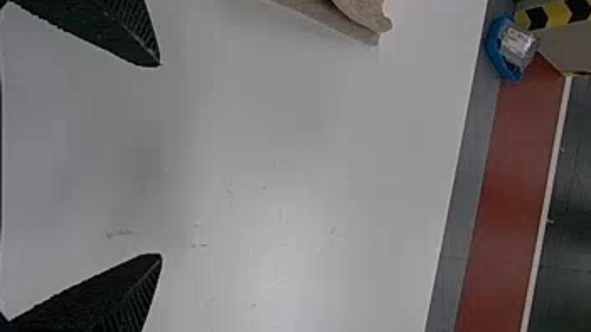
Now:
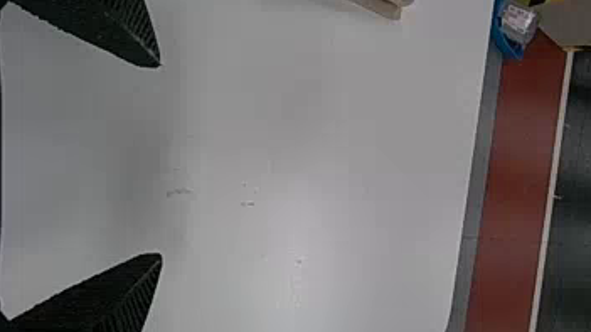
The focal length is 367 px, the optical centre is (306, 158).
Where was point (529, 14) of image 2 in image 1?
[529, 38]
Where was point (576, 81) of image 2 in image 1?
[573, 106]
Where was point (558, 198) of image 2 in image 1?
[550, 222]
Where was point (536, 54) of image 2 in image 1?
[534, 78]
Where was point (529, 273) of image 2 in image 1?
[518, 297]
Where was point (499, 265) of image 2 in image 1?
[488, 287]
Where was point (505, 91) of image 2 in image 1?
[502, 113]
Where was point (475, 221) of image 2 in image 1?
[466, 242]
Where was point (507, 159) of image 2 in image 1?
[501, 180]
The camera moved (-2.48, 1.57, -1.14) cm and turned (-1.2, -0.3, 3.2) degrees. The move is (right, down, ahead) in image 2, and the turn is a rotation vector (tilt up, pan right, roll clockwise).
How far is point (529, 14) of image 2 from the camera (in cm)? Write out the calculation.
Match in image 1: (529, 38)
Lens distortion: small
With the camera's turn undone = (529, 38) rotated by (1.2, 0.3, -3.2) degrees = (526, 17)
Shift in x = 526 - 529 = -3 px, too small to triangulate
Estimated depth: about 186.2 cm
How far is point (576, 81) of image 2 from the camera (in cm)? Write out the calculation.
Match in image 1: (573, 106)
Lens distortion: small
With the camera's turn undone = (573, 106) rotated by (1.2, 0.3, -3.2) degrees = (573, 83)
Shift in x = 573 - 576 = -3 px, too small to triangulate
Estimated depth: about 267.4 cm
